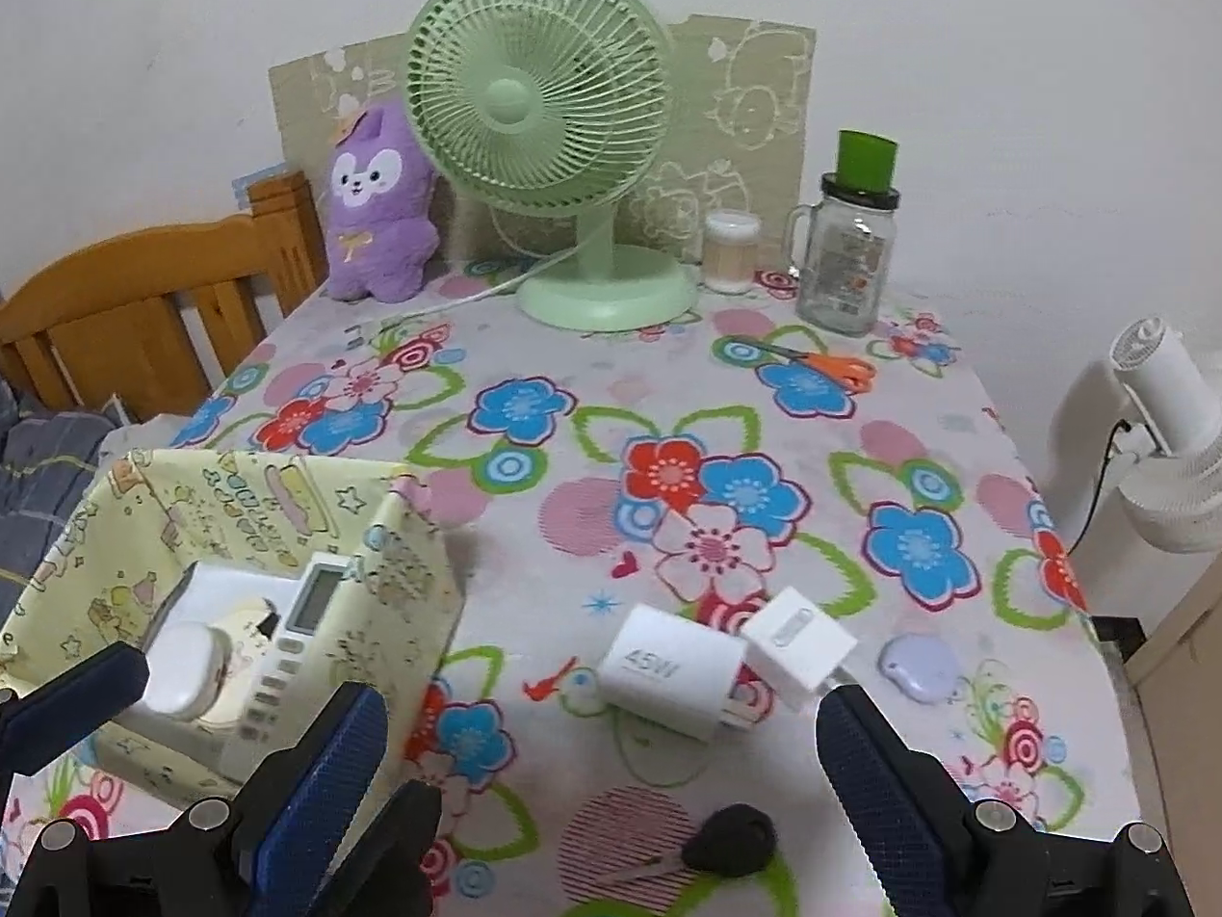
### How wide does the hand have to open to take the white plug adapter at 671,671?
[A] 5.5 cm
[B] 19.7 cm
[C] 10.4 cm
A

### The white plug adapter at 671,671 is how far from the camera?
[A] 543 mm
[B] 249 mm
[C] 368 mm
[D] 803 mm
B

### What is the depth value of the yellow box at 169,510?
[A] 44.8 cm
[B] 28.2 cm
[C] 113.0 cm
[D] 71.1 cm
B

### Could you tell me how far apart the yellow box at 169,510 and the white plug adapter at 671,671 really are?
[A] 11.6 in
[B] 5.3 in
A

